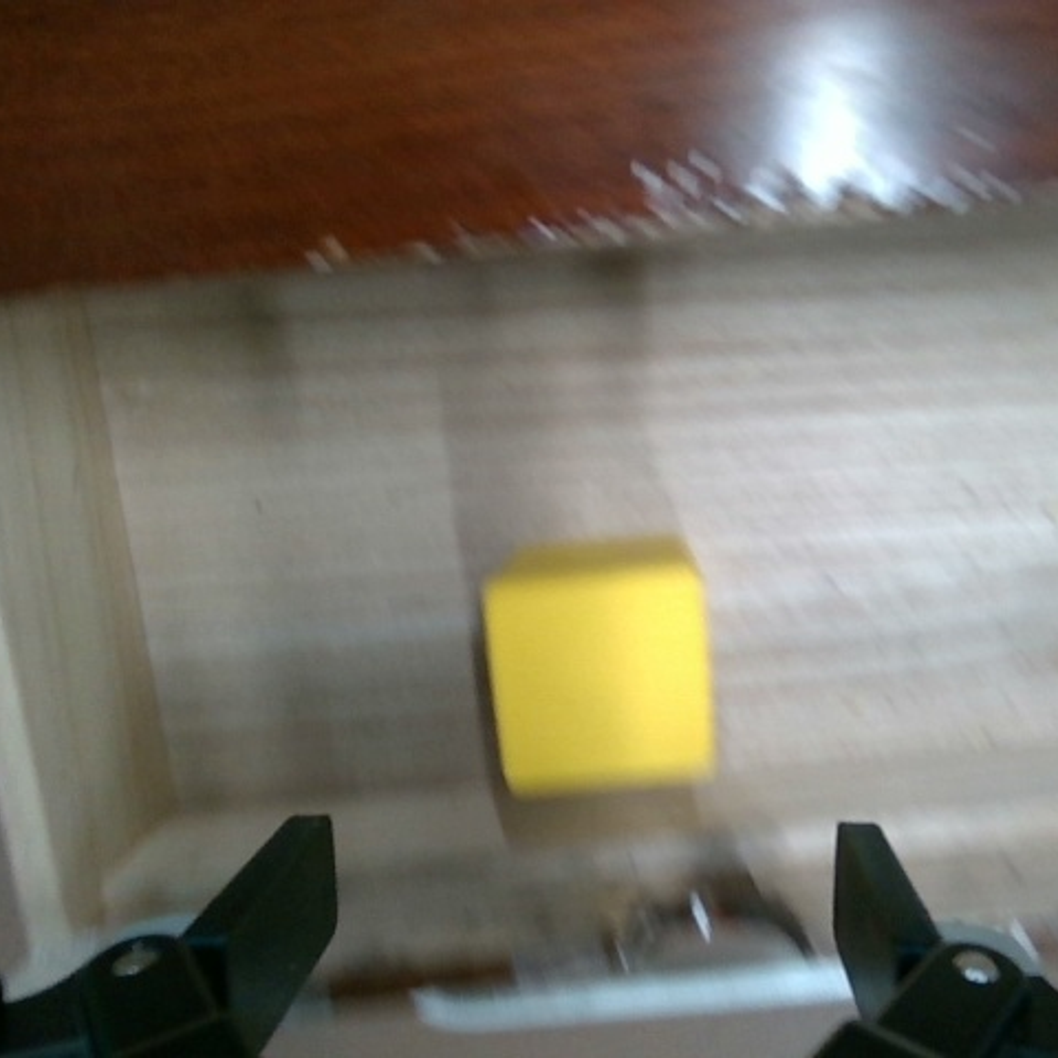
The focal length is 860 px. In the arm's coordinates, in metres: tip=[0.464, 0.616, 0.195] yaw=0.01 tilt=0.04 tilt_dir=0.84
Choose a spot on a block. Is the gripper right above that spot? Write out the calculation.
Block: pixel (600, 662)
Where the gripper would land: (597, 773)
Gap right in the picture ≈ 0.001 m
Gap up in the picture ≈ 0.027 m
Picture right, in the arm's axes = (cos(yaw), sin(yaw)) = (cos(0.01), sin(0.01)) = (1.000, 0.010)
Picture up, in the arm's axes = (-sin(yaw), cos(yaw)) = (-0.010, 1.000)
Move = gap right × picture right + gap up × picture up = 0.001 × (1.000, 0.010) + 0.027 × (-0.010, 1.000) = (0.001, 0.027) m
Target = tip + move = (0.464, 0.616) + (0.001, 0.027) = (0.465, 0.643) m
Length of the move = √(0.001² + 0.027²) = 0.027 m
Lined up (within 0.02 m)? 0.027 ≥ 0.02, so no
